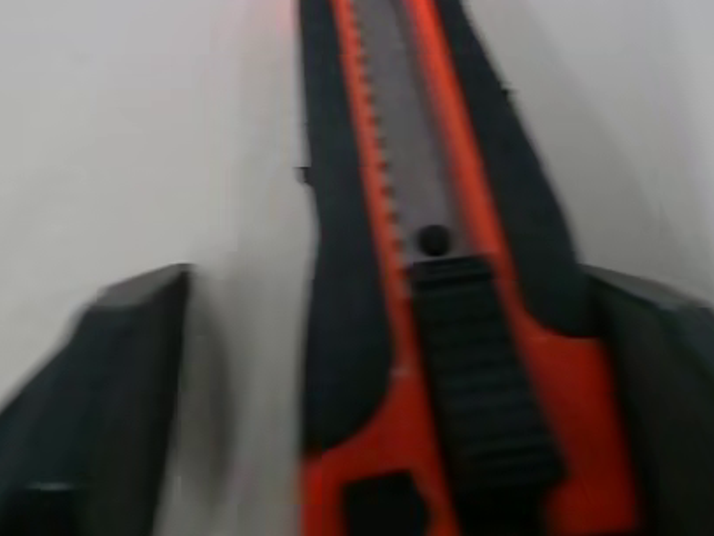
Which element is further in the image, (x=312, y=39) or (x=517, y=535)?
(x=312, y=39)

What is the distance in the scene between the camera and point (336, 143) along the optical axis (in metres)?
0.10

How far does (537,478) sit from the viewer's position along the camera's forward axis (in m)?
0.07

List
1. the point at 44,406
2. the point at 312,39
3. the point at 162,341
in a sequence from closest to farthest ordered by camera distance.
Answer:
1. the point at 44,406
2. the point at 162,341
3. the point at 312,39

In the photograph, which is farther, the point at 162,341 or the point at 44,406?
the point at 162,341

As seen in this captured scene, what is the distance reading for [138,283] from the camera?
91 mm

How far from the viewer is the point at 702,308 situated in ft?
0.25

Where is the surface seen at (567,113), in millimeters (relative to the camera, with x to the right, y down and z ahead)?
(35, -26, 117)

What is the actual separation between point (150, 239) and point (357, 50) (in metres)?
0.04

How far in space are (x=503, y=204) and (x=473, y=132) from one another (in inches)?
0.48

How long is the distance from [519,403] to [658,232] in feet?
0.15

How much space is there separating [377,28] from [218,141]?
32 millimetres

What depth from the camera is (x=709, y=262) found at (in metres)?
0.10

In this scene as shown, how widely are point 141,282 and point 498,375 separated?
48 mm

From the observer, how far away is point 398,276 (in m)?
0.08

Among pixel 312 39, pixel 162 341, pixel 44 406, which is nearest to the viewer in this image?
pixel 44 406

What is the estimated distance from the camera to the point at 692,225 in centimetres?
10.6

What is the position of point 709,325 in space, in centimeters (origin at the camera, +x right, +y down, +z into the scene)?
(3.6, 0.6, 7.3)

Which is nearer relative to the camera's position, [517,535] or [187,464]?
[517,535]

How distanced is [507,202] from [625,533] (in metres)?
0.04

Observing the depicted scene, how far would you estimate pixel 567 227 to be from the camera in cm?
8.8

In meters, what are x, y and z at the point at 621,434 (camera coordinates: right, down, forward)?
(0.030, 0.019, 0.082)

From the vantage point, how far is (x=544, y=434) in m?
0.07
